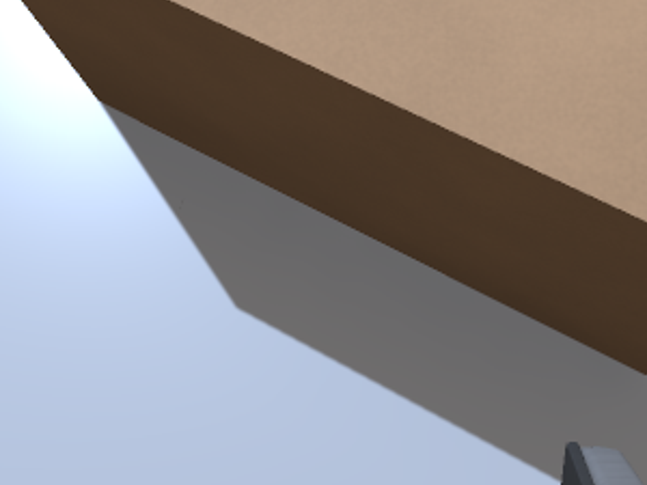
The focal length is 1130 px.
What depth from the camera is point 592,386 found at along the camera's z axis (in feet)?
0.699

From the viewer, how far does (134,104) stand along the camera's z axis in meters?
0.223

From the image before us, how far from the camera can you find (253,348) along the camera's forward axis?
221mm

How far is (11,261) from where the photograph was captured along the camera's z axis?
231 mm

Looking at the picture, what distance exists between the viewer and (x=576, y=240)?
0.158 meters

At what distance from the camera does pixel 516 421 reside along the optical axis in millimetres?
213
